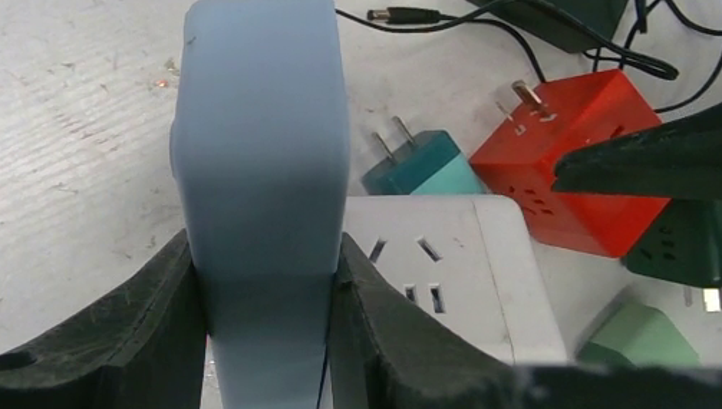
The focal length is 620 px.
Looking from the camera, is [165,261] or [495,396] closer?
[495,396]

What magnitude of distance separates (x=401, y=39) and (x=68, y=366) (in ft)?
0.849

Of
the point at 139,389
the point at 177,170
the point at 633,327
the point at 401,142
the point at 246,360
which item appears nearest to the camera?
the point at 139,389

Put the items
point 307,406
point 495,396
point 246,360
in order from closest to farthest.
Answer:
point 495,396 → point 246,360 → point 307,406

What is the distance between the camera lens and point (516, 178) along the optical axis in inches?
11.40

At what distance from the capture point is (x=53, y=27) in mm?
247

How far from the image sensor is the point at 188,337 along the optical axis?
90 millimetres

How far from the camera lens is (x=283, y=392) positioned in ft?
0.520

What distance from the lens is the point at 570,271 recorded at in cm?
34.3

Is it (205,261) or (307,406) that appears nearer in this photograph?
(205,261)

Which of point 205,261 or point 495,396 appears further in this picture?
point 205,261

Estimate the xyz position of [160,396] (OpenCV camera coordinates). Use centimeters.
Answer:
(-2.4, 2.3, 7.3)

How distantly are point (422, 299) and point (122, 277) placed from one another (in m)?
0.162

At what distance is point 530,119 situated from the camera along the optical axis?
0.300 meters

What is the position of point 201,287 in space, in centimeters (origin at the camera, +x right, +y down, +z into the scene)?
(-2.7, 1.4, 10.2)

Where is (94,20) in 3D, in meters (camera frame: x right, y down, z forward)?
(-0.115, -0.079, 0.253)

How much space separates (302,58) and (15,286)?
211mm

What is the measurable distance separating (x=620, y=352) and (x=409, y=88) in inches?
6.65

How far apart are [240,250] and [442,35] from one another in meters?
0.229

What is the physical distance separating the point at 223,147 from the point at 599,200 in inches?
8.62

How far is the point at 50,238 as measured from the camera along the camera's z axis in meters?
0.254

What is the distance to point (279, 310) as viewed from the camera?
126mm

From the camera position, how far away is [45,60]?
0.247 metres
